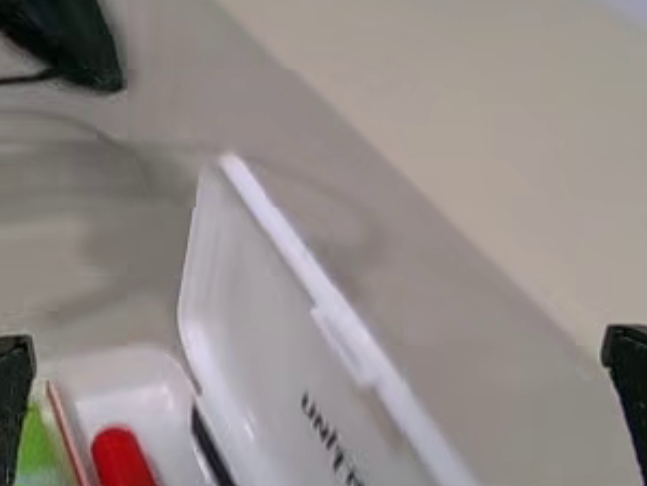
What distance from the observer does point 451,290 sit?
1.345 ft

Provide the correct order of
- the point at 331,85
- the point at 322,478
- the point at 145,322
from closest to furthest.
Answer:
1. the point at 322,478
2. the point at 145,322
3. the point at 331,85

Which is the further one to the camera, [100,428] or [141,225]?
[141,225]

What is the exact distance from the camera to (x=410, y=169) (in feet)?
1.64

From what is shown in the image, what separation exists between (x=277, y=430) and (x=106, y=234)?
177mm

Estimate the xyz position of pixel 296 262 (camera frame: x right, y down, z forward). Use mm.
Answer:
(-8, 6, 238)

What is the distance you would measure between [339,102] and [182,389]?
0.29 meters

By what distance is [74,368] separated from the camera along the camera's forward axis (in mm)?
303

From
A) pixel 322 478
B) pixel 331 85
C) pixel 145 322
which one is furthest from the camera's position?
pixel 331 85

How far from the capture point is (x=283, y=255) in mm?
241

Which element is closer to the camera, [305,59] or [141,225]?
[141,225]

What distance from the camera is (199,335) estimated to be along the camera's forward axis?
301 millimetres

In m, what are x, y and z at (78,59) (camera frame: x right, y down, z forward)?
(-0.088, -0.066, 0.304)

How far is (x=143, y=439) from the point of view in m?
0.30

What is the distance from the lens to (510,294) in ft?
1.35

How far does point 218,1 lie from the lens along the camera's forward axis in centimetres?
67.3

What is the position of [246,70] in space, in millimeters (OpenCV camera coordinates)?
(-52, -114, 571)

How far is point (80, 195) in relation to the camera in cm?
41.9

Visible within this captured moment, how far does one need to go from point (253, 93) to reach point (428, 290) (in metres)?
0.20

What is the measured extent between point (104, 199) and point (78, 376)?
13.8 cm

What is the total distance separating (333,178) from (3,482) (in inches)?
15.57

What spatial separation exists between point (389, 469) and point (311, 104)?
1.217ft
